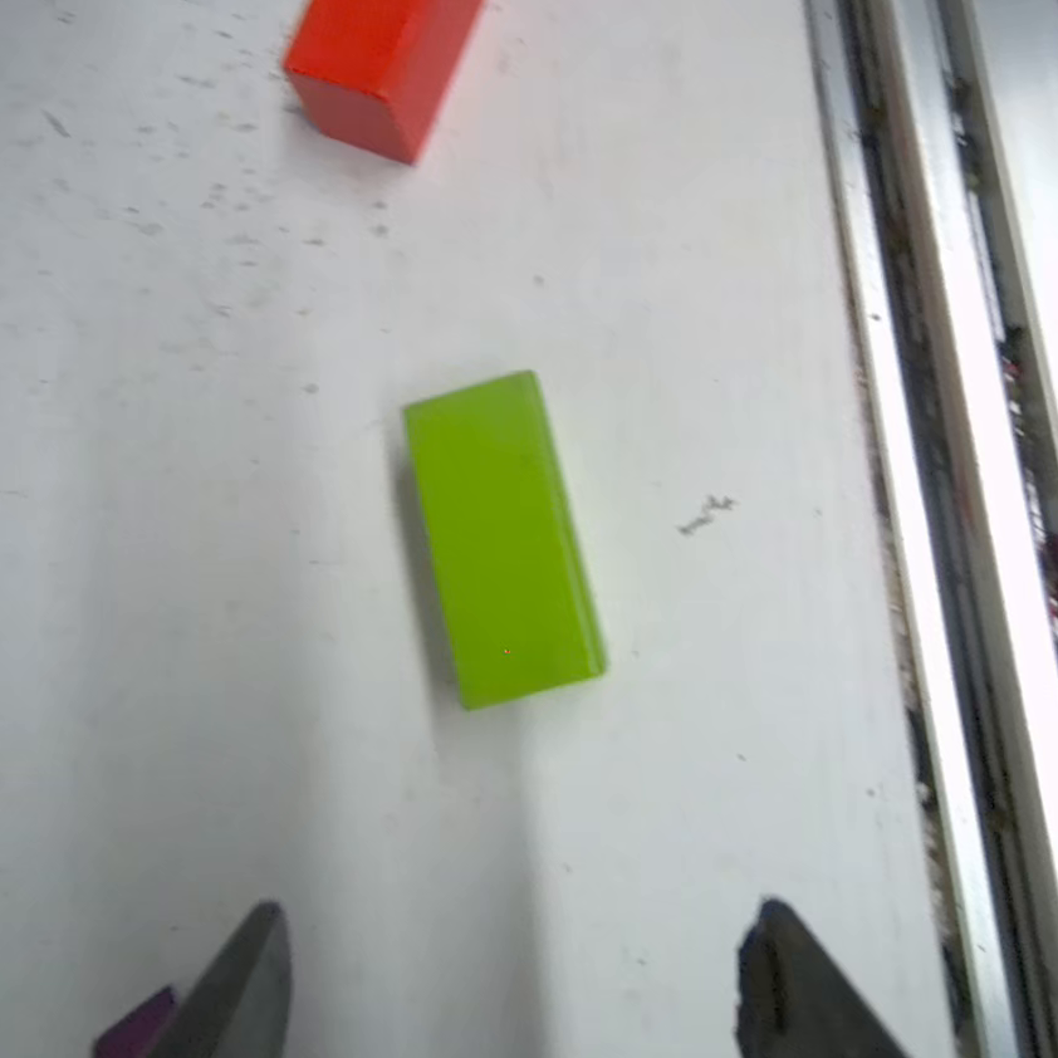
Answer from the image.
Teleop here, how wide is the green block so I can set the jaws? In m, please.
0.030

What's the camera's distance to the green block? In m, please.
0.172

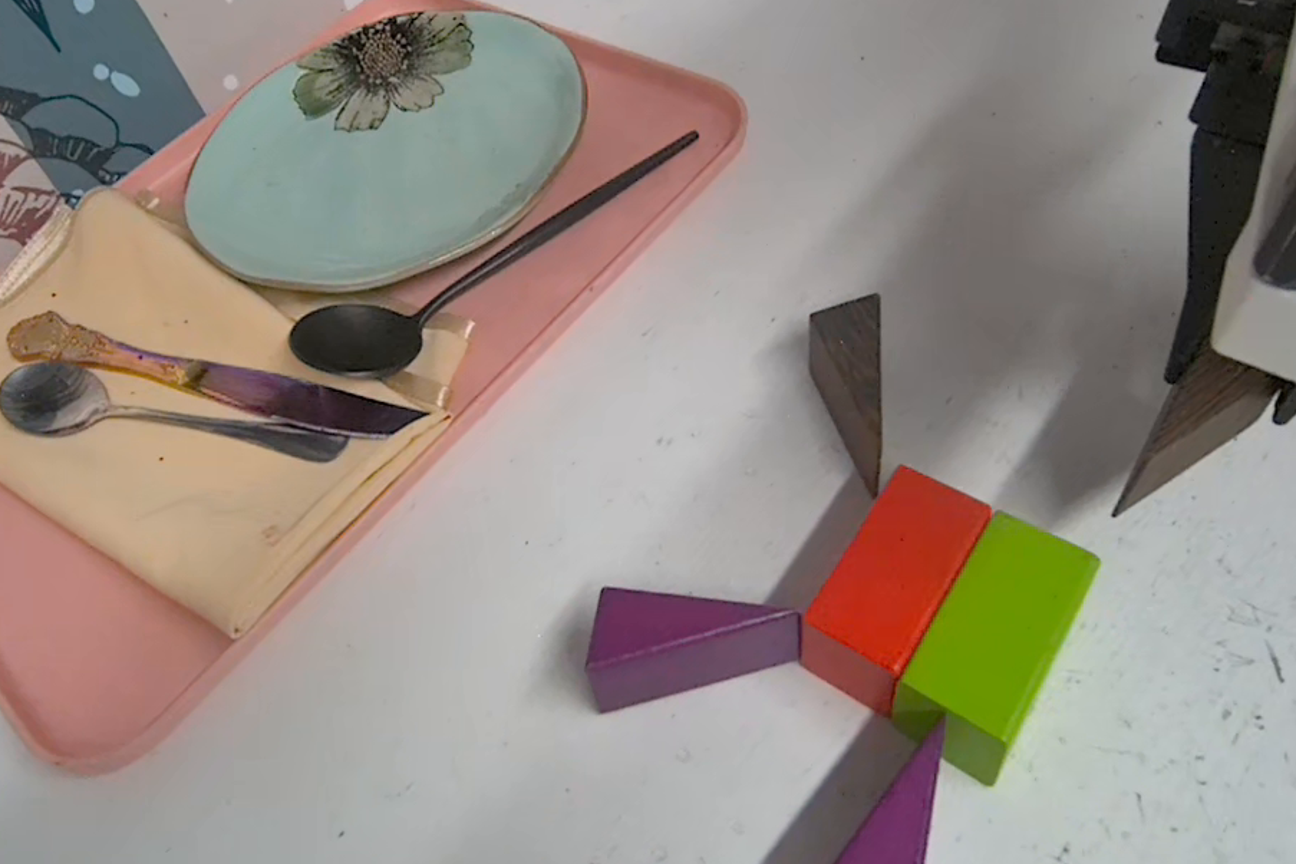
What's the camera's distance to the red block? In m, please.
0.283

